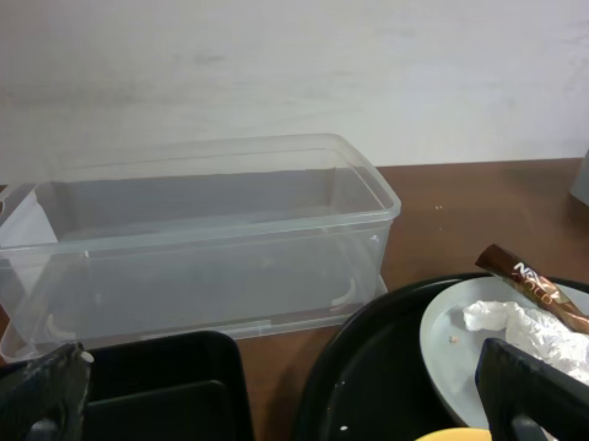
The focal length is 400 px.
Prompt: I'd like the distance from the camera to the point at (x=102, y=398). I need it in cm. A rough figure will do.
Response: 27 centimeters

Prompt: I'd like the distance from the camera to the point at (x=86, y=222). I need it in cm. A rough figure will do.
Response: 44 centimeters

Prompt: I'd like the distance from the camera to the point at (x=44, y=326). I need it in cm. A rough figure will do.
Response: 30 centimeters

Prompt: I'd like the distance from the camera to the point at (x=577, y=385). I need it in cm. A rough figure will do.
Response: 7 centimeters

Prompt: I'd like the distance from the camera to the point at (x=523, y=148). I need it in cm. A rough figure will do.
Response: 65 centimeters

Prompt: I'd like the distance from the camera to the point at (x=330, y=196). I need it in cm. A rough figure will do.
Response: 48 centimeters

